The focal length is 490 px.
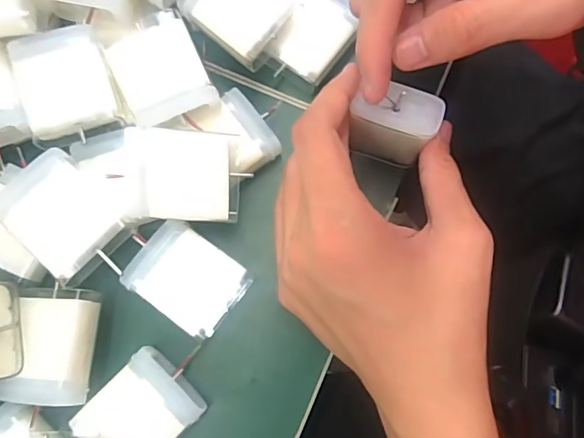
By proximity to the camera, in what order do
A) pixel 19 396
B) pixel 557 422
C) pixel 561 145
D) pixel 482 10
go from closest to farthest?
pixel 482 10
pixel 19 396
pixel 557 422
pixel 561 145

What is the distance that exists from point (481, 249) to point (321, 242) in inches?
2.79

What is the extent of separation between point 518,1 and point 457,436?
0.565 ft

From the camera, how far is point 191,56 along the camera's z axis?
24.2 centimetres

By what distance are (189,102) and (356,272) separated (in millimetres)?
117

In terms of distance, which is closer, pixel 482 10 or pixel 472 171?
pixel 482 10

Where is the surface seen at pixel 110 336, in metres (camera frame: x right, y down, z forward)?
(-0.086, 0.056, 0.240)

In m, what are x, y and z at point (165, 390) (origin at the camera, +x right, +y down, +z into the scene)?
(-0.057, 0.077, 0.226)

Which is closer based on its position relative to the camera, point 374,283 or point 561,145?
point 374,283

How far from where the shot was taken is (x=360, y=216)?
0.619ft

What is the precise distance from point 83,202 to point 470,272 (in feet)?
0.571

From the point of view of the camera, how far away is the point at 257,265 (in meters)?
0.260

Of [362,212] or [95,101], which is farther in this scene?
[95,101]

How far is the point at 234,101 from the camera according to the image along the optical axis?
25.7cm

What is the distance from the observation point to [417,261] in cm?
20.0

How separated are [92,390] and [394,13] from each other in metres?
0.208

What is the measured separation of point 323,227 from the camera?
18.9cm

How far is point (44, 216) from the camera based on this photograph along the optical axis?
0.230 metres

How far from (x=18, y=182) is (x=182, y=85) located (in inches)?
3.39

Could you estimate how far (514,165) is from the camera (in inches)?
15.99

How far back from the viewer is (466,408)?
0.197 metres

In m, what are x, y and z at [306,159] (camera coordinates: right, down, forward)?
(0.006, -0.023, 0.195)

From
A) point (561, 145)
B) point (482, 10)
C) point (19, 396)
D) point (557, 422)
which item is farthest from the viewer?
point (561, 145)
